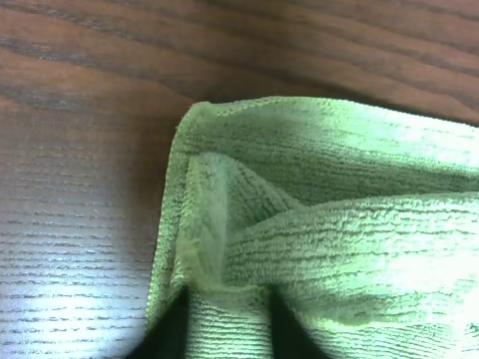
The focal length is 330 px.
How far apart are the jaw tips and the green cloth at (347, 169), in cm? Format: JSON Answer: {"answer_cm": 9.2}
